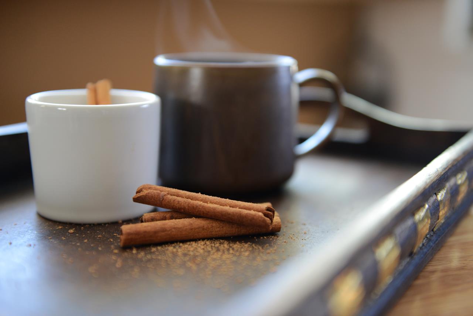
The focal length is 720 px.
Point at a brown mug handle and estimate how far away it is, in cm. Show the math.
Location: (332, 109)
Endpoints: (315, 148), (325, 70)
Span in the image = sqrt((325 - 315)^2 + (148 - 70)^2) = 79 px
True span: about 5.2 cm
Distance from the camera = focal length * true span / span in the image = 720 * 5.2 / 79 = 47.4 cm
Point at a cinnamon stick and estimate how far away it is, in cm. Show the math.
Location: (187, 231)
Endpoints: (121, 233), (280, 225)
Span in the image = sqrt((280 - 121)^2 + (233 - 225)^2) = 159 px
True span: about 7.9 cm
Distance from the camera = focal length * true span / span in the image = 720 * 7.9 / 159 = 35.8 cm
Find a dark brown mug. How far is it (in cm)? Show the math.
Location: (233, 119)
Endpoints: (161, 129), (340, 105)
Span in the image = sqrt((340 - 161)^2 + (129 - 105)^2) = 181 px
True span: about 10.4 cm
Distance from the camera = focal length * true span / span in the image = 720 * 10.4 / 181 = 41.4 cm
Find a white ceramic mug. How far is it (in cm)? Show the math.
Location: (92, 153)
Endpoints: (44, 216), (139, 91)
Span in the image = sqrt((139 - 44)^2 + (216 - 91)^2) = 157 px
True span: about 8.2 cm
Distance from the camera = focal length * true span / span in the image = 720 * 8.2 / 157 = 37.6 cm
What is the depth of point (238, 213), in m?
0.361
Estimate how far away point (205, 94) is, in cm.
40.5
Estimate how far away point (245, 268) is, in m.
0.332
